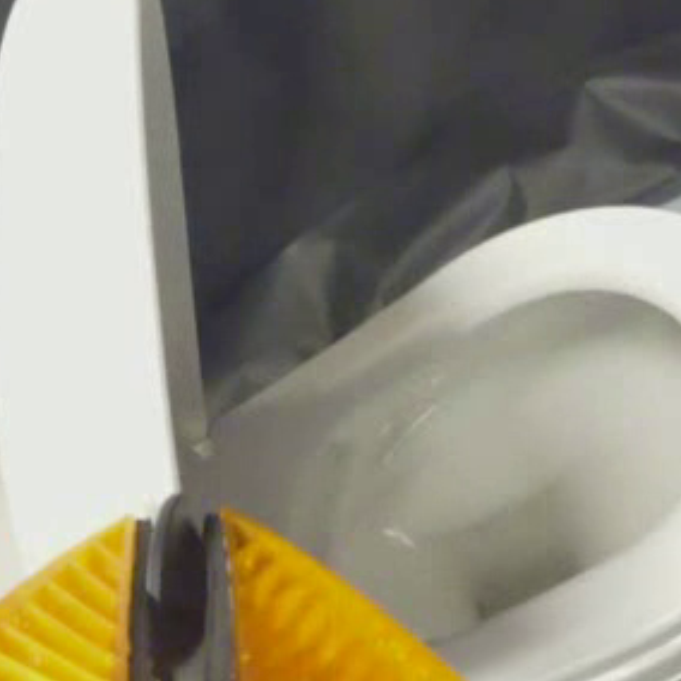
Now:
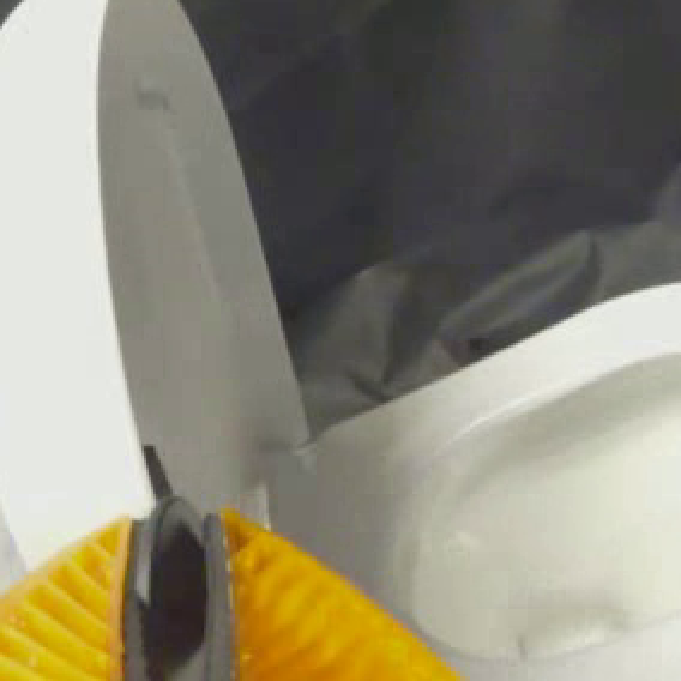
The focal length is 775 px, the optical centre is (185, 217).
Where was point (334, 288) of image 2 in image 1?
[265, 267]
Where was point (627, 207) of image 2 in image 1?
[540, 136]
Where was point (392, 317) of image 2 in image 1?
[327, 286]
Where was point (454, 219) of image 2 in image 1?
[364, 182]
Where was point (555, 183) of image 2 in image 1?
[460, 128]
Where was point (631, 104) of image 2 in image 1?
[519, 35]
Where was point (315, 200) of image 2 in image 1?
[216, 187]
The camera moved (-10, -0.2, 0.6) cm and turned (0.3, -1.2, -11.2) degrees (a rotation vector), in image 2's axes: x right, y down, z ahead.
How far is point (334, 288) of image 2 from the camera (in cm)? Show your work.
Same point in image 1: (265, 267)
Lens distortion: too large to triangulate
Depth ≈ 108.1 cm
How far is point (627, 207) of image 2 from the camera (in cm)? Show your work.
Same point in image 1: (540, 136)
Lens distortion: too large to triangulate
Depth ≈ 101.0 cm
